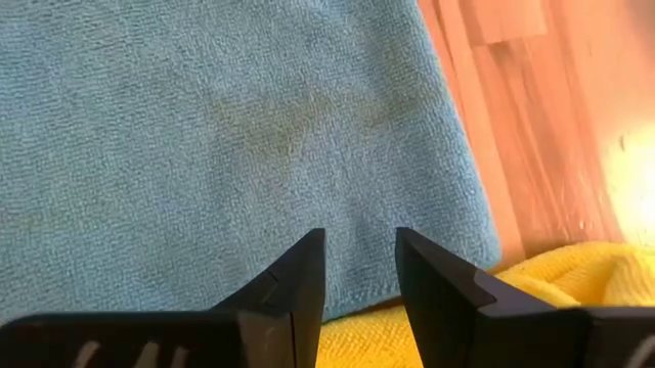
The planar move that aligns the end effector with the light blue towel seen at column 221, row 124 is 2.3 inches to the left and 1.2 inches up.
Relative to the gripper, the cloth seen at column 590, row 274 is on the right.
The approach depth from the fingertips to the light blue towel seen at column 221, row 124 is about 1.7 inches.
In the pointing direction, the distance still to close between the jaws and the cloth seen at column 590, row 274 is 0.7 inches.
The gripper, to aim squarely at the cloth seen at column 590, row 274, must move in the image down.
